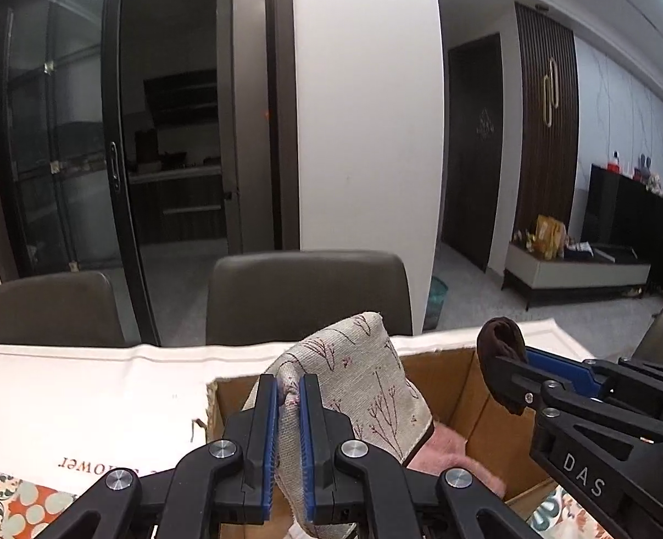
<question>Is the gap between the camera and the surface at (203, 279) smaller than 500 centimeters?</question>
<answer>Yes</answer>
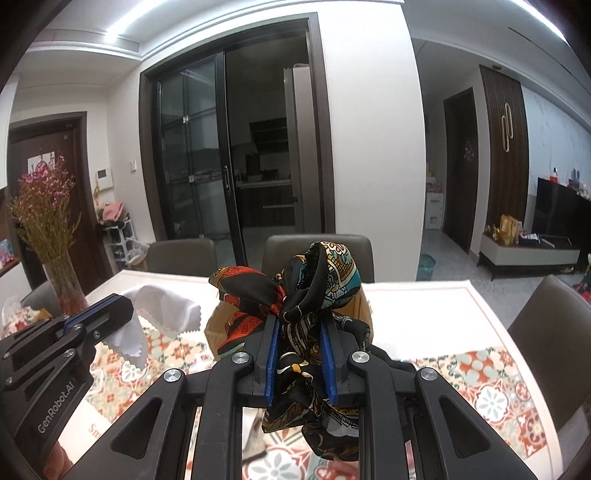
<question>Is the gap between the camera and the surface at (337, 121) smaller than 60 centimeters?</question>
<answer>No</answer>
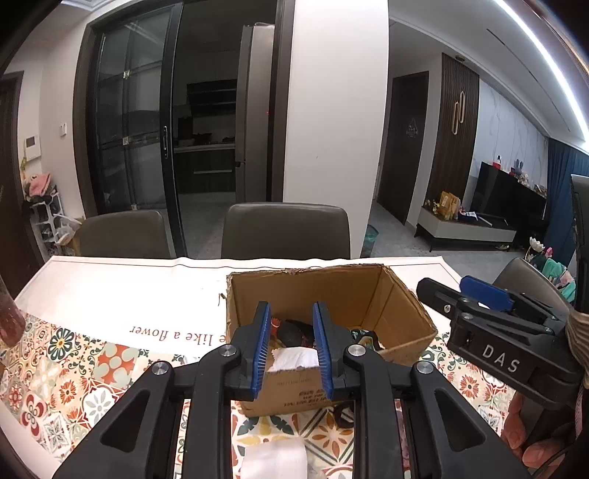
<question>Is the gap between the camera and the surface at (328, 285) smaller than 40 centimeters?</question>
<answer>Yes</answer>
